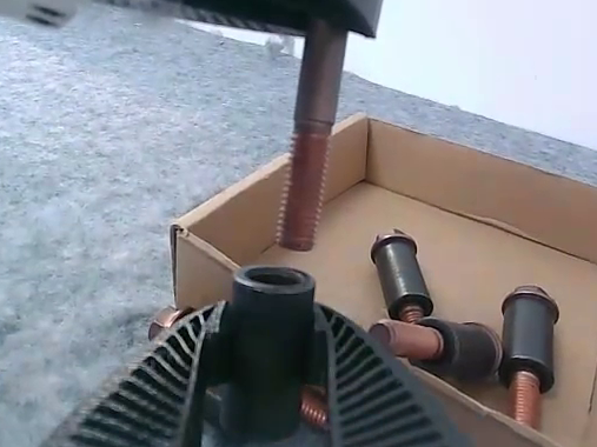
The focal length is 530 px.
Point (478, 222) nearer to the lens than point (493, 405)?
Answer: no
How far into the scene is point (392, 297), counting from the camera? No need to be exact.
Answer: Relative to the camera, point (392, 297) sits at a depth of 8 inches.
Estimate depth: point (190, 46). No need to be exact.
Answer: The picture puts point (190, 46) at a depth of 20 inches.
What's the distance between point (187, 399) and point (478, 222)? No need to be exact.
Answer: The distance of point (187, 399) from point (478, 222) is about 9 inches.
